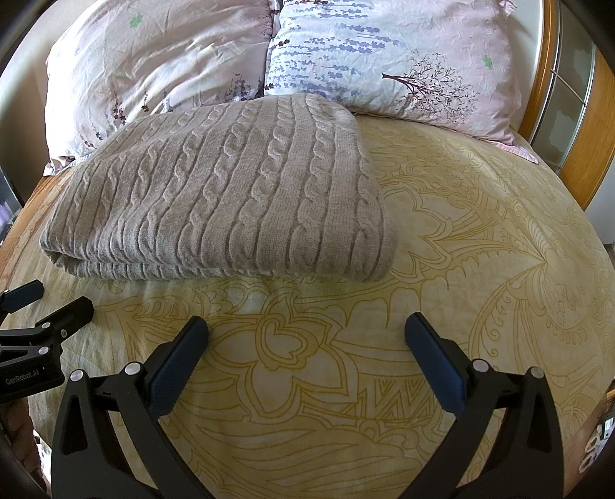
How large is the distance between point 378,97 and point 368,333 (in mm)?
273

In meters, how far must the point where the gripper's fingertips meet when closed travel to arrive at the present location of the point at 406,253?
0.072

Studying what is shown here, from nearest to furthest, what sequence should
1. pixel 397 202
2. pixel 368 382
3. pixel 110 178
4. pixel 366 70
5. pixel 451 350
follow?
1. pixel 451 350
2. pixel 368 382
3. pixel 110 178
4. pixel 397 202
5. pixel 366 70

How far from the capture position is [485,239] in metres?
0.147

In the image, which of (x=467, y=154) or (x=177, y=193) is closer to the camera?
(x=177, y=193)

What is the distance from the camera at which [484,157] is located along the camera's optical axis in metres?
0.231

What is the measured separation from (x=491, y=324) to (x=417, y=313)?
60 millimetres

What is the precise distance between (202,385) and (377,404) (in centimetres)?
8.2

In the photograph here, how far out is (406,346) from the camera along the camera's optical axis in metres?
0.105

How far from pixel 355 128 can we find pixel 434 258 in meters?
0.110

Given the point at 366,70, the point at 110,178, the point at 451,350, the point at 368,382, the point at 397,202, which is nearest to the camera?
the point at 451,350

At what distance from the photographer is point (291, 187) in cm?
11.8

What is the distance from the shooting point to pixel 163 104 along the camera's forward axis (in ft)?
0.814

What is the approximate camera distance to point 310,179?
4.74 inches

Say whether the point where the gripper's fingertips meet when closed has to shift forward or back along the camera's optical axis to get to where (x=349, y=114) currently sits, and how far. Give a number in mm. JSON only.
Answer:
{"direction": "forward", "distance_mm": 54}

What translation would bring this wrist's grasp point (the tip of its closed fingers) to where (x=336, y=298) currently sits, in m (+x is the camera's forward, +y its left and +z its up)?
(-0.007, -0.014, 0.010)

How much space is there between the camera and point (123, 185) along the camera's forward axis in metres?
0.117

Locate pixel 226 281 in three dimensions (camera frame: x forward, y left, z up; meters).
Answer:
(0.129, 0.046, -0.018)

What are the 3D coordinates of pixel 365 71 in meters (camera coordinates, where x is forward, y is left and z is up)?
(0.222, -0.072, 0.217)

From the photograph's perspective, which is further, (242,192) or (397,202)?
(397,202)

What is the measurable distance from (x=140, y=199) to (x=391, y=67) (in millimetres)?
298

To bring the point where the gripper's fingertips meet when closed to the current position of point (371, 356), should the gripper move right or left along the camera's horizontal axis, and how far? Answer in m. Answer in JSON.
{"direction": "right", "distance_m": 0.030}

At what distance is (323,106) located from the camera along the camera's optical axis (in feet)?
0.628

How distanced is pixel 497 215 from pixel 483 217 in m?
0.023

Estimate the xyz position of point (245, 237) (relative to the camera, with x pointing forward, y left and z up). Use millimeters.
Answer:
(98, 26, 5)

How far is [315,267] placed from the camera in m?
0.100

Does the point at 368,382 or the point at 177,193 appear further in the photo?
the point at 177,193
